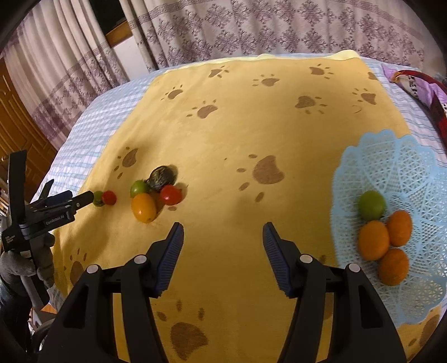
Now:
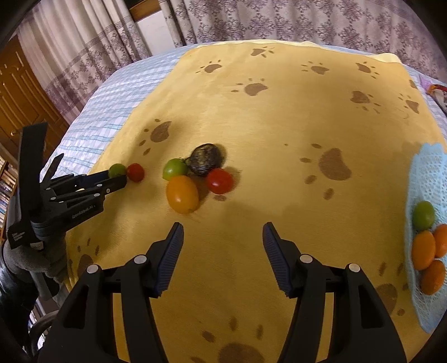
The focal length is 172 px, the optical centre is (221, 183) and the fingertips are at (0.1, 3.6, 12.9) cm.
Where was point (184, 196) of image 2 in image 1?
[144, 209]
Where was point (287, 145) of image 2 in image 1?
[227, 159]
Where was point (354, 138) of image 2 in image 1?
[291, 143]
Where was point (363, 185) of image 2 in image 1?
[294, 185]
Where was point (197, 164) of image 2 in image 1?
[154, 183]
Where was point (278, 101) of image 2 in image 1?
[224, 119]
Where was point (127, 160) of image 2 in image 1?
[105, 183]
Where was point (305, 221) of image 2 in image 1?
[238, 222]
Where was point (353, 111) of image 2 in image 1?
[295, 117]
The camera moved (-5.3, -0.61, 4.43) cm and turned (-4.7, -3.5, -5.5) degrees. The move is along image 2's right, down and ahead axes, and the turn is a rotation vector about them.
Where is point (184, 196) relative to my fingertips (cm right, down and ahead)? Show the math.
In image 1: (144, 209)
Lens distortion: too large to triangulate
Depth by eye ≈ 17.0 cm
Right of the camera = (x − centre x) × depth / focal length = (184 − 221) × 17.0 / 172 = -3.7 cm
Down from the camera = (y − centre y) × depth / focal length = (196 − 183) × 17.0 / 172 = 1.3 cm
Offset = (right, down, depth) − fingertips = (-3.7, 1.3, 17.0) − (0.1, 3.6, 12.9) = (-3.8, -2.3, 4.1) cm
Is that point where the fingertips would close? no
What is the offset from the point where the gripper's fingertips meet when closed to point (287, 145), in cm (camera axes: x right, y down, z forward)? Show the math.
In image 1: (227, 159)
Lens distortion: too large to triangulate
Depth by eye ≈ 19.3 cm
Right of the camera ≈ 8.0 cm
Down from the camera ≈ -4.5 cm
Offset = (right, down, depth) − fingertips = (8.0, -4.5, 19.3) − (0.1, 3.6, 12.9) = (7.9, -8.1, 6.4) cm
Is that point where the fingertips would close? no
